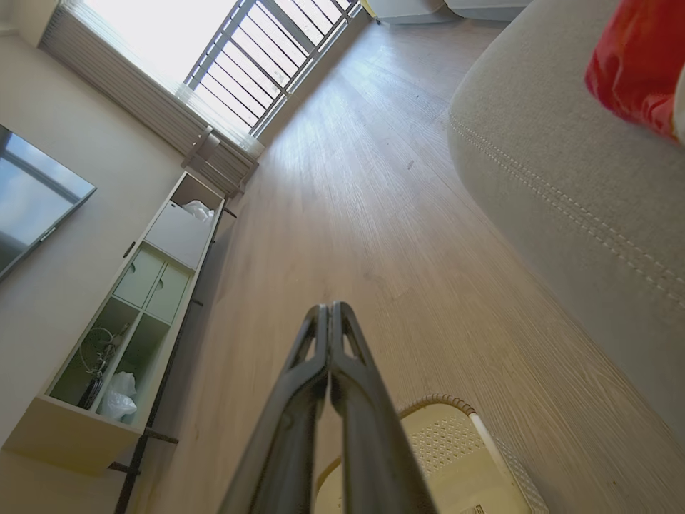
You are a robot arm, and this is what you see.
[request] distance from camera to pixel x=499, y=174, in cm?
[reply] Close to 31.8cm.
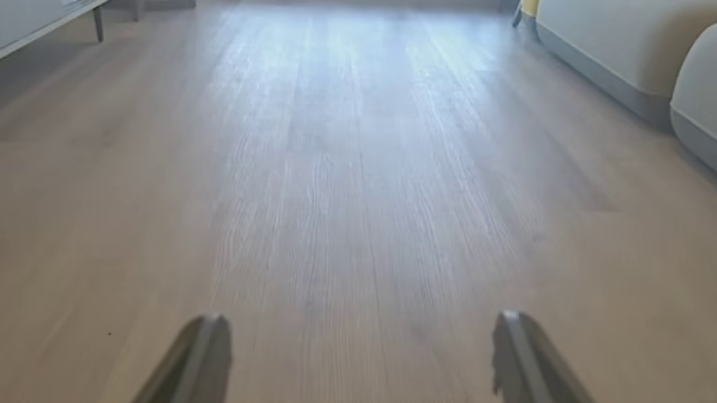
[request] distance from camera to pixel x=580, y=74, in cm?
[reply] Close to 234.1cm.
